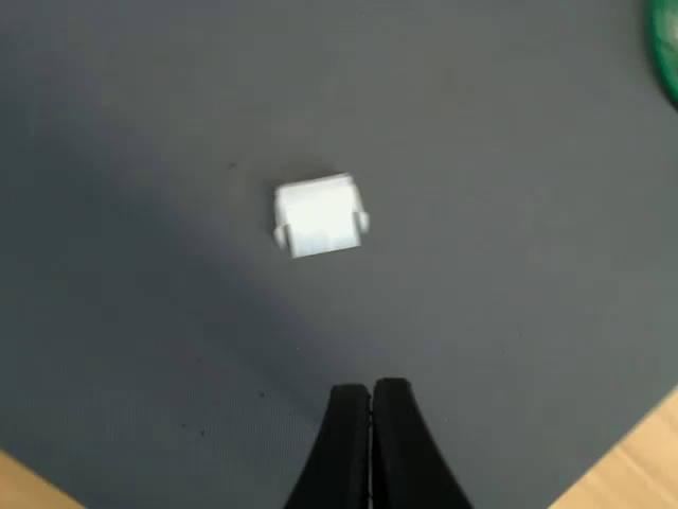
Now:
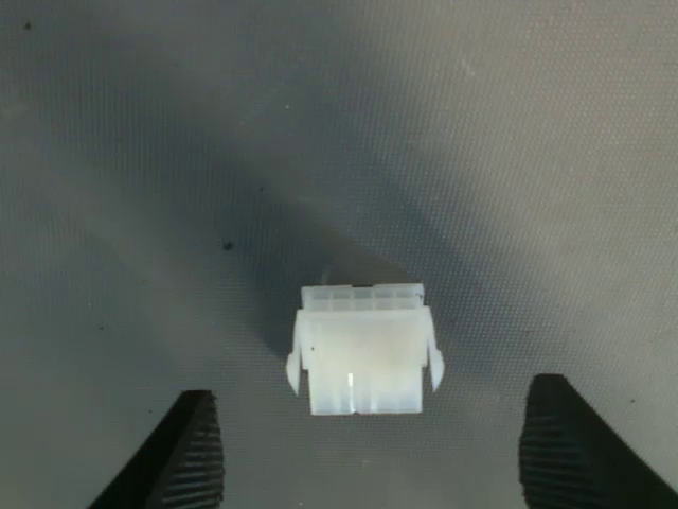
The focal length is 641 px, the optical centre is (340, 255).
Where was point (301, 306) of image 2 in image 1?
[282, 205]
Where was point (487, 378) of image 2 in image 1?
[395, 235]
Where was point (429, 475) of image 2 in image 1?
[376, 310]
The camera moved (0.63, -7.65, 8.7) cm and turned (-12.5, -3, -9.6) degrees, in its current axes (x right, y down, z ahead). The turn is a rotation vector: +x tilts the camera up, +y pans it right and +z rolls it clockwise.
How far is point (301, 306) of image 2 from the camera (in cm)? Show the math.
Same point in image 1: (282, 205)
Lens distortion: small
Without the rotation = (282, 205) rotated by (12.5, 3, 9.6) degrees = (335, 54)
Parallax in y = 54 - 306 = -252 px
Pixels from centre = 54 - 255 = -201 px
Depth = (focal length * move down - pixels from centre * move ahead) / parallax = (641 * (-7.65) - (-201) * 8.7) / (-252) = (-4903.65 - (-1748.7)) / (-252) = -3154.95 / (-252) = 12.5 cm
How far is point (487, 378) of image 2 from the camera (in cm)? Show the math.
Same point in image 1: (395, 235)
Lens distortion: small
Without the rotation = (395, 235) rotated by (12.5, 3, 9.6) degrees = (446, 105)
Parallax in y = 105 - 378 = -273 px
Pixels from centre = 105 - 255 = -150 px
Depth = (focal length * move down - pixels from centre * move ahead) / parallax = (641 * (-7.65) - (-150) * 8.7) / (-273) = (-4903.65 - (-1305)) / (-273) = -3598.65 / (-273) = 13.2 cm
